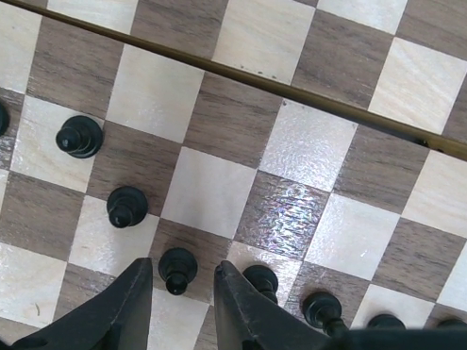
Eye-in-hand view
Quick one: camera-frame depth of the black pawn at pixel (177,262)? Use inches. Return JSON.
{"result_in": 6.3}
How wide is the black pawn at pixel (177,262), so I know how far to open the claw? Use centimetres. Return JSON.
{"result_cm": 1.6}
